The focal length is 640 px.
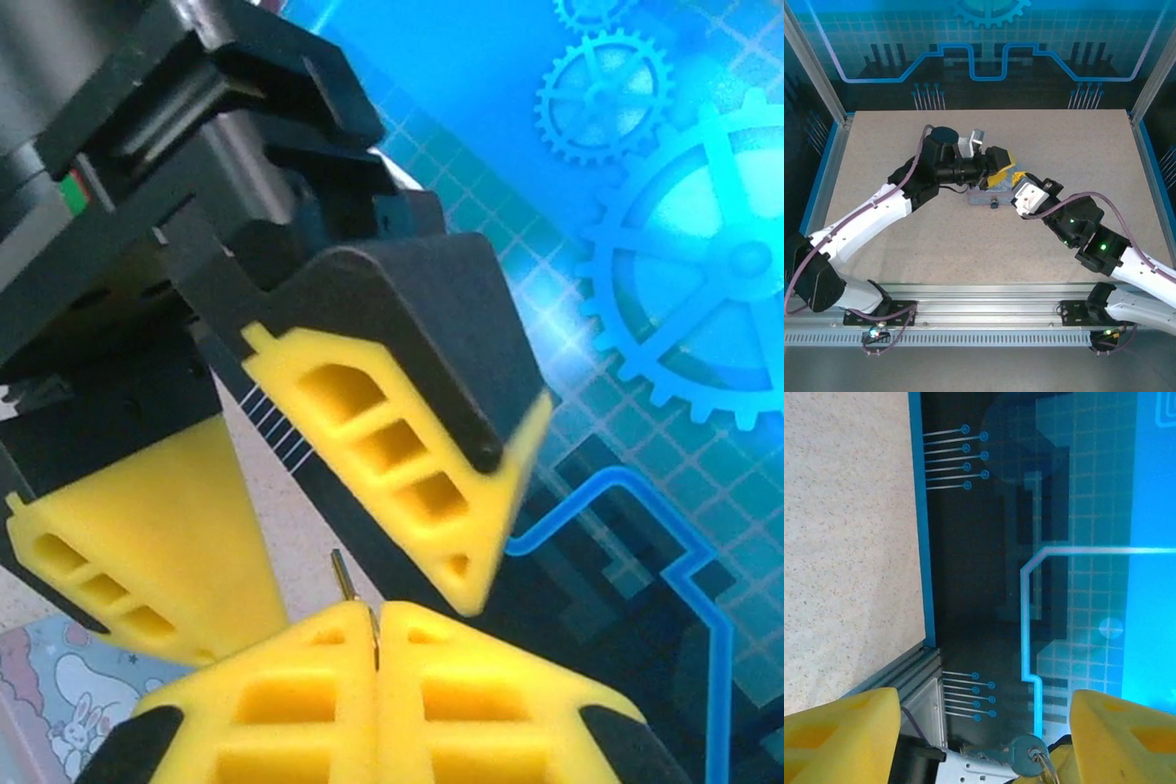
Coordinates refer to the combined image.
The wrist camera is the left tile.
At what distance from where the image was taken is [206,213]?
0.079 m

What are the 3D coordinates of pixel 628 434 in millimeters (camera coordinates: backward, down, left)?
(-604, 41, -220)

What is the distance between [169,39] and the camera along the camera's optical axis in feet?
0.246

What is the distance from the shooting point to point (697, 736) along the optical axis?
0.573m

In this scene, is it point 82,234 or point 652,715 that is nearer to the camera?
point 82,234

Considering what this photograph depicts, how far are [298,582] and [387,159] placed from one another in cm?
46.1

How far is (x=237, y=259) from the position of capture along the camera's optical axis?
0.080 meters

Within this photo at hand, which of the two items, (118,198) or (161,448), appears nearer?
(118,198)

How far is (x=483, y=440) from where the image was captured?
0.286ft

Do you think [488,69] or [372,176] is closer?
[372,176]

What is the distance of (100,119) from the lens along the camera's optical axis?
0.081 meters

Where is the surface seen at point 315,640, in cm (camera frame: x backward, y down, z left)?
(-7.9, 3.1, 0.9)

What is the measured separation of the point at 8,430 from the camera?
114mm

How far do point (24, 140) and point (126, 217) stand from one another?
3.0cm

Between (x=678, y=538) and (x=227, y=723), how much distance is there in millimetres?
599

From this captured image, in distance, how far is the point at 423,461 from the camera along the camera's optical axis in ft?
0.305

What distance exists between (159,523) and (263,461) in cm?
61.5

